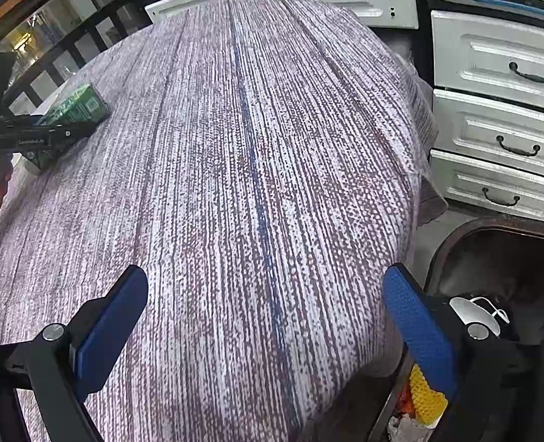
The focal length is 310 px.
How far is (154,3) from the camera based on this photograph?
716 mm

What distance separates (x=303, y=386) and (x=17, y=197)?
40.6cm

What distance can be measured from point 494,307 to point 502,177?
0.385m

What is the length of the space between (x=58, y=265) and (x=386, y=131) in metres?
0.252

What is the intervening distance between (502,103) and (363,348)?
2.041 feet

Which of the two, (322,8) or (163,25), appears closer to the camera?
(322,8)

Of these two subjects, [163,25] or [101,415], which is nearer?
[101,415]

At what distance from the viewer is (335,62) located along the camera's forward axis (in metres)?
0.219

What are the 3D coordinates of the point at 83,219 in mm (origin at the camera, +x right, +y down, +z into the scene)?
(-153, 3, 220)

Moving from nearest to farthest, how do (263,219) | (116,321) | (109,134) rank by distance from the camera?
1. (116,321)
2. (263,219)
3. (109,134)

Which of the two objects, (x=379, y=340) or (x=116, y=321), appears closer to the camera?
(x=116, y=321)

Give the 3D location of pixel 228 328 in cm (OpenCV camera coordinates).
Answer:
(-1.9, 4.9, 13.5)

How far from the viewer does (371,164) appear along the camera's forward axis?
0.157m

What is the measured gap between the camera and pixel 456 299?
1.376 feet

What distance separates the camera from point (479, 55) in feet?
1.379

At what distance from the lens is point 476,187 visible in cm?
67.7

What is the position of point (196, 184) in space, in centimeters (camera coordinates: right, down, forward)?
(-4.9, -2.3, 19.5)

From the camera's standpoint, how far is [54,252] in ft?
0.695

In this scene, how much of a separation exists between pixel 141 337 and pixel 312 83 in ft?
0.667

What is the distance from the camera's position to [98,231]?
0.204 metres

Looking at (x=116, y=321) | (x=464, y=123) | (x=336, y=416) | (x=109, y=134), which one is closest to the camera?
(x=116, y=321)

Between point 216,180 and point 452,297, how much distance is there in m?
0.426

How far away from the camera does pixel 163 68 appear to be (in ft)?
1.097
